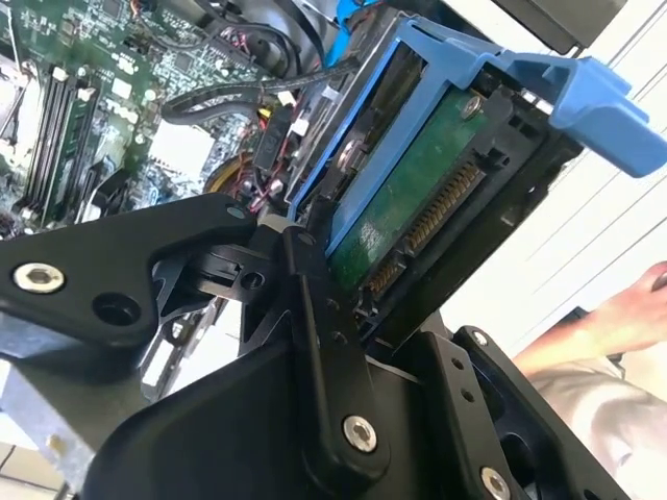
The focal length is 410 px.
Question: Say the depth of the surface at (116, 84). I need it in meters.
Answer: 0.331 meters from the camera.

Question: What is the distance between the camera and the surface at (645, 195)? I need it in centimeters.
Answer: I'd estimate 38.1 centimeters.

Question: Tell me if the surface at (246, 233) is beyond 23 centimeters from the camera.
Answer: No.

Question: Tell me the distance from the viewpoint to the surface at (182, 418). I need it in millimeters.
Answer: I'd say 61 millimeters.

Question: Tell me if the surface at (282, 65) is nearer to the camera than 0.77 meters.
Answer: Yes.

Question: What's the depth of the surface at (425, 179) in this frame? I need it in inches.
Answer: 4.0 inches, roughly.

